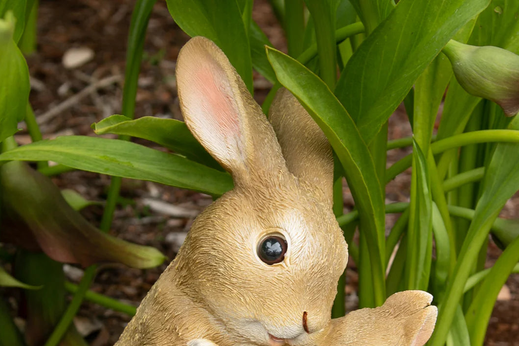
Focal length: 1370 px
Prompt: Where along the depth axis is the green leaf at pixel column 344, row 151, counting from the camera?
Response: 24.1 inches

